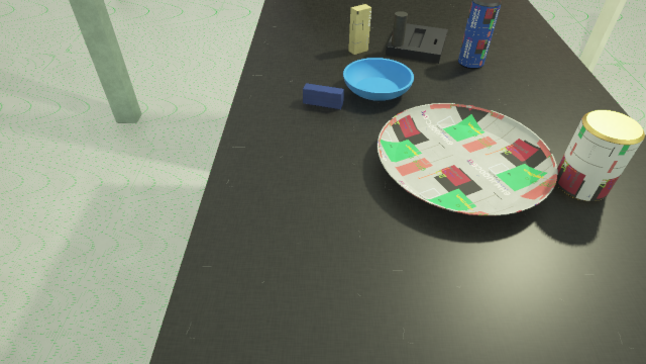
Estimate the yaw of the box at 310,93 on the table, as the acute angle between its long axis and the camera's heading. 75 deg
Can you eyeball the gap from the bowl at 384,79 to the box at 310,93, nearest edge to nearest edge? 16 millimetres
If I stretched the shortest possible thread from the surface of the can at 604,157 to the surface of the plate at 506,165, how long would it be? 5 millimetres
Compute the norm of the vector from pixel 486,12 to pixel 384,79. 223 millimetres
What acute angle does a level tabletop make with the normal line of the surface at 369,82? 89 deg
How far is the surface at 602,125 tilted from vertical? 90 deg
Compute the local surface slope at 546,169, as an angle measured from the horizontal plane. 40 deg
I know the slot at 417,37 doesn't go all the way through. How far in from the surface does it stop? 11 millimetres
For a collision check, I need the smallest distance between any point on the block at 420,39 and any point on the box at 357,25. 40 millimetres
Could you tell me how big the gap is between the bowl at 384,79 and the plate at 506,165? 49 millimetres
